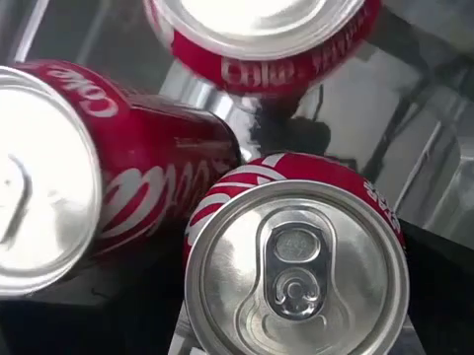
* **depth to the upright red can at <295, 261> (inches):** 2.9
